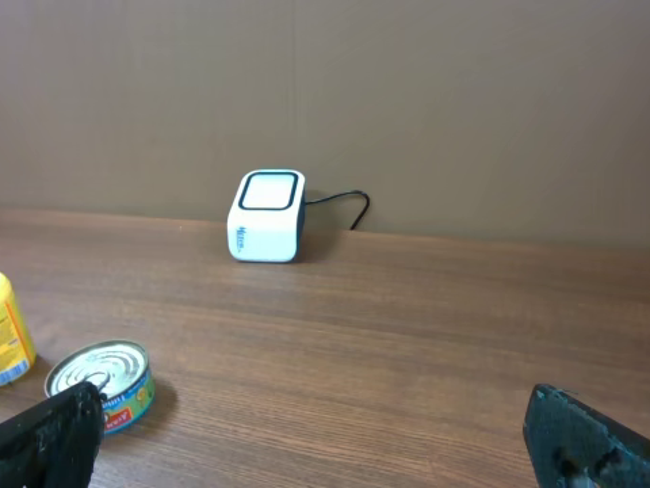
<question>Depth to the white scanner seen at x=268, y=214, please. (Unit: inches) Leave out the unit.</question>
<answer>21.5</answer>
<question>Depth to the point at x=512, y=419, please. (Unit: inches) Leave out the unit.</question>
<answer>12.8</answer>
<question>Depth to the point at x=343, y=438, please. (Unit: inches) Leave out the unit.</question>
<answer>12.3</answer>
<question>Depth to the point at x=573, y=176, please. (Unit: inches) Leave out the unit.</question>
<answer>22.1</answer>
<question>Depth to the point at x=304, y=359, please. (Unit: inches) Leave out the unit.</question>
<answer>15.4</answer>
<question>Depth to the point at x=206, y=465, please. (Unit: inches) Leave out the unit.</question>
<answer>11.6</answer>
